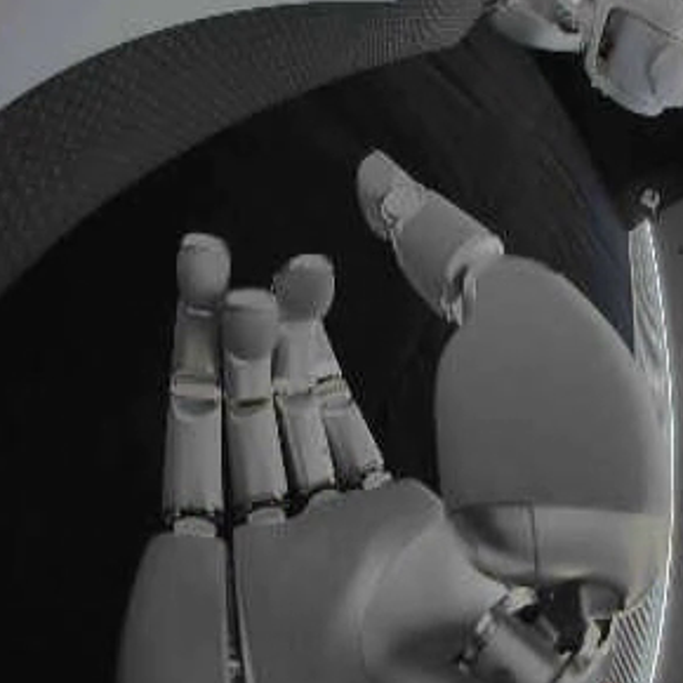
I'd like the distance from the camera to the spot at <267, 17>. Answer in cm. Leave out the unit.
19.5
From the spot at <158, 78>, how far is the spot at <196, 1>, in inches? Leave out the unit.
2.0
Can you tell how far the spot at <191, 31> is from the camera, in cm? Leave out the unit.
15.7
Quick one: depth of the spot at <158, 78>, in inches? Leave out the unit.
6.7
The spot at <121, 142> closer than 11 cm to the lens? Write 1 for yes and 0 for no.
0
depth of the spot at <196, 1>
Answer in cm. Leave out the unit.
13.9
